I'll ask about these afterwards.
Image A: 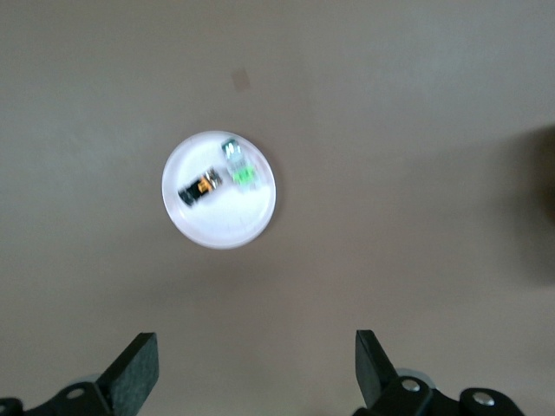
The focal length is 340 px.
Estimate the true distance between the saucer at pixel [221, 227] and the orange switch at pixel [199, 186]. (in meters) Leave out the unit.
0.084
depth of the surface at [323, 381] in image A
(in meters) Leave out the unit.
0.611
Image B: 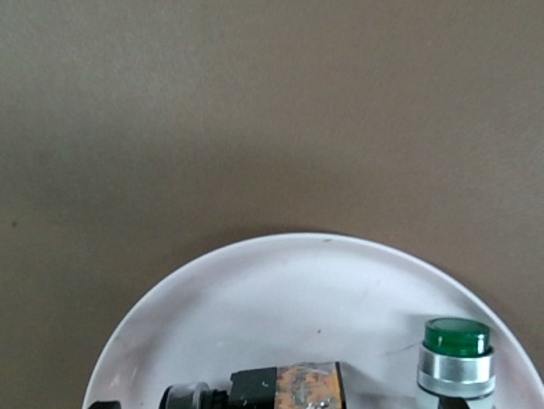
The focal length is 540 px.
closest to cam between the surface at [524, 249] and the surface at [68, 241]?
surface at [524, 249]
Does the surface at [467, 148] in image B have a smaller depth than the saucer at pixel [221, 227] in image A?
Yep
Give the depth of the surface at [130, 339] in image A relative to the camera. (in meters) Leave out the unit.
0.628
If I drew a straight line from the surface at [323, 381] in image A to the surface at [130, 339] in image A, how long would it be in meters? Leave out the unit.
0.368
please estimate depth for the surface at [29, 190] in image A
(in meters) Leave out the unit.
0.581
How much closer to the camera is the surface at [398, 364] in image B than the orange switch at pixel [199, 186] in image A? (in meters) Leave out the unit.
0.309
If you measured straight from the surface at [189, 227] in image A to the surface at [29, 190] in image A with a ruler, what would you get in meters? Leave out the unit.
0.292
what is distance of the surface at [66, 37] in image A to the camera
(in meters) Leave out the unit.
0.522
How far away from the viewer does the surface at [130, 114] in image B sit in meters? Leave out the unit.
0.225
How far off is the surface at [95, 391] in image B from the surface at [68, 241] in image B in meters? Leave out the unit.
0.063
